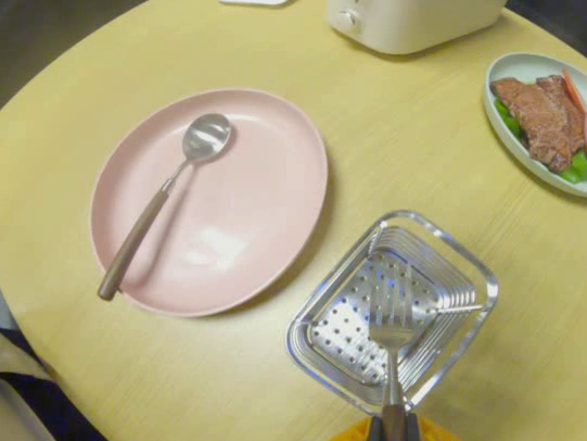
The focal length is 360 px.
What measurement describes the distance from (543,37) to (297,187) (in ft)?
1.468

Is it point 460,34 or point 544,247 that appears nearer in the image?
point 544,247

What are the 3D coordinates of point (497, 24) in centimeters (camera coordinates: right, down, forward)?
(24.6, -34.1, 37.2)

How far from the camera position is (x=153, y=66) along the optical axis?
1.305 feet

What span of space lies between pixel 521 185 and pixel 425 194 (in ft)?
0.316

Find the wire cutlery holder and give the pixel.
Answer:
(456, 257)

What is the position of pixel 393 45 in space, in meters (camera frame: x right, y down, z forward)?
(0.084, -0.214, 0.319)

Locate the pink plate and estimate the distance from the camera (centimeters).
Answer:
(239, 225), 29.1 centimeters

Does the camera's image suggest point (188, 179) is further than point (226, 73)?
No

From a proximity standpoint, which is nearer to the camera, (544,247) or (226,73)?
(544,247)

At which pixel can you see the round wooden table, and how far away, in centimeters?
(183, 388), 26.1 centimeters

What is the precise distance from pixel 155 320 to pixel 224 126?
20.3 cm

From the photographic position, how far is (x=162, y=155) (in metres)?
0.325

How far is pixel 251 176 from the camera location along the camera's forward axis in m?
0.304

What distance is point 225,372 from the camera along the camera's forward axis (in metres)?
0.259

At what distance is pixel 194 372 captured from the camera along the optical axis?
26.3 centimetres

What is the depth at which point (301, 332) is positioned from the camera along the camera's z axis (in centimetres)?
23.4

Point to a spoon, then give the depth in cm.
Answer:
(157, 201), 28.4 cm

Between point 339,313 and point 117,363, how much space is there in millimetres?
219

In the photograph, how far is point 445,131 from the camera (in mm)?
307

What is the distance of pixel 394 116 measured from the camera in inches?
12.57

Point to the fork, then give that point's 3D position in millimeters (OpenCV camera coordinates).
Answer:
(391,332), at (51, 69, 176)
